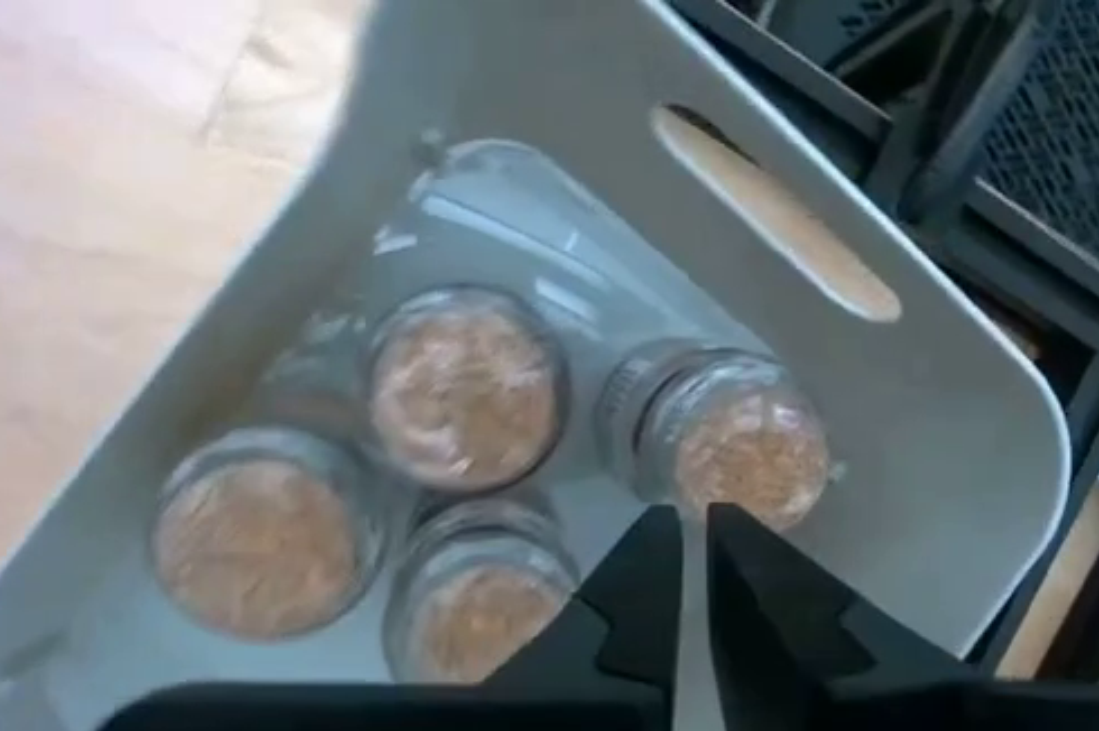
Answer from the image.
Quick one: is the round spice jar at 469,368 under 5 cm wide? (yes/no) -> yes
